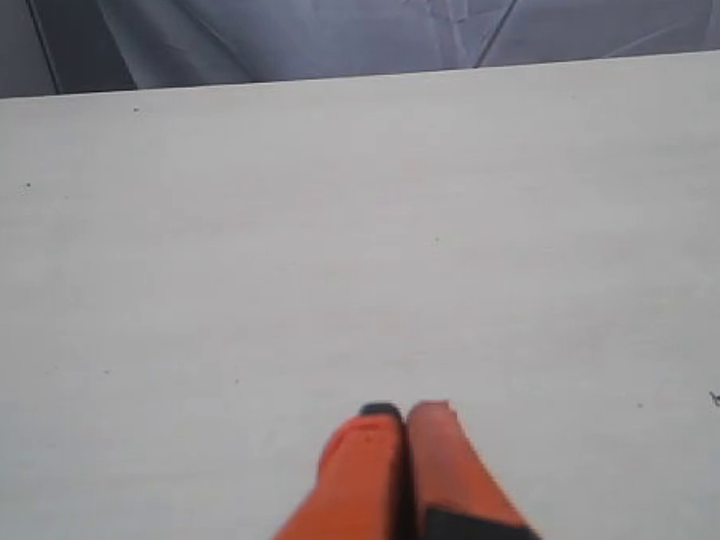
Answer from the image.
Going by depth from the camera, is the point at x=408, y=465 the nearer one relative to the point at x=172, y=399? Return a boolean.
True
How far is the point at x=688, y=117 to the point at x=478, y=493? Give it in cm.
Somewhere around 53.7 cm.
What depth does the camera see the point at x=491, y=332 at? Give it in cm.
The point at x=491, y=332 sits about 38.9 cm away.
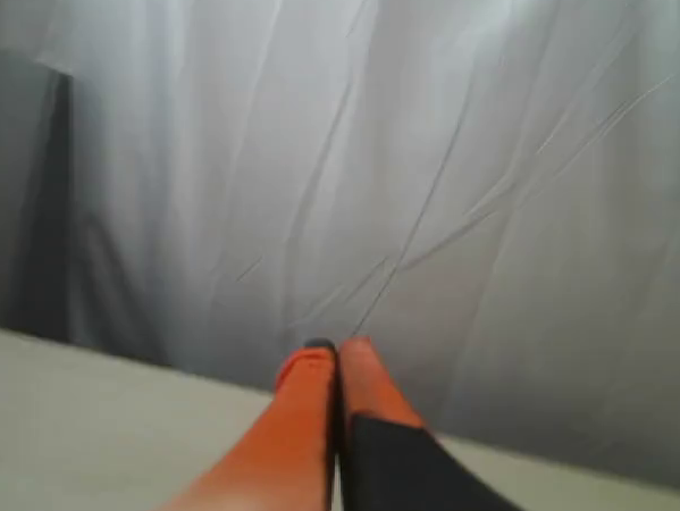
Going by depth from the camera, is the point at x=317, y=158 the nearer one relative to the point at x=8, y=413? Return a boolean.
False
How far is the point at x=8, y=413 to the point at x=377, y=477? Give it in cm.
Somewhere around 60.6 cm.
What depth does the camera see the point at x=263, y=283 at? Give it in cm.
The point at x=263, y=283 sits about 84.9 cm away.
